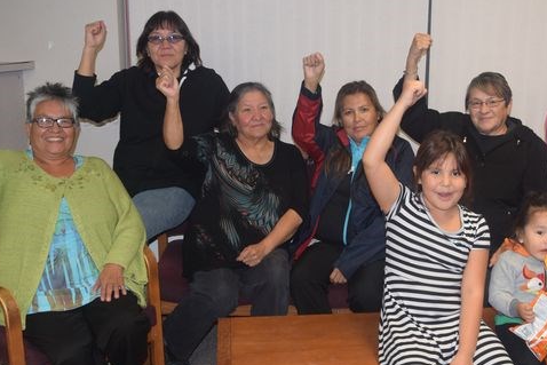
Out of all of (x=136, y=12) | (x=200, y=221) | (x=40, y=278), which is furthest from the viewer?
(x=136, y=12)

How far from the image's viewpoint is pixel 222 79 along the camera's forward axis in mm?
3800

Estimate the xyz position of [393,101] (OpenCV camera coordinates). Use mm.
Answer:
(603, -409, 3839)

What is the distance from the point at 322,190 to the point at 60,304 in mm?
1169

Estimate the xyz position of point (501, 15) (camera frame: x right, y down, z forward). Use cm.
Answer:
(112, -82, 371)

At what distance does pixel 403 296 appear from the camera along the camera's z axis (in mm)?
2503

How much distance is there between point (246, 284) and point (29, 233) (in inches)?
33.9

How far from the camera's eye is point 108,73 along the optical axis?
3.95m

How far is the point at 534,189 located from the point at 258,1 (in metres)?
1.63

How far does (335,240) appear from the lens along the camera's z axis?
3234 millimetres

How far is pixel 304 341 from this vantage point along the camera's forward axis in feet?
8.61

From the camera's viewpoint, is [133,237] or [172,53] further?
[172,53]

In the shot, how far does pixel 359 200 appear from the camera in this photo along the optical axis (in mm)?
3153

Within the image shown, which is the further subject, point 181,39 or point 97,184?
point 181,39

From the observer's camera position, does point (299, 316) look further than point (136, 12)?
No

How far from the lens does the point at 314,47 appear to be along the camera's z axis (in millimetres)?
3844

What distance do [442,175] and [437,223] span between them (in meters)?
0.16

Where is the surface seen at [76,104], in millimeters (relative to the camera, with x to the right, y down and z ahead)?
(-723, -284, 2856)

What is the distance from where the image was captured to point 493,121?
10.1ft

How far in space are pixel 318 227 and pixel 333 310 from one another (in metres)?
0.37

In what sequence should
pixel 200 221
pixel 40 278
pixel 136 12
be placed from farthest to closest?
pixel 136 12 → pixel 200 221 → pixel 40 278

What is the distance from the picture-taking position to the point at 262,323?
280cm

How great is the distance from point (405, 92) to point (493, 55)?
1.56 m
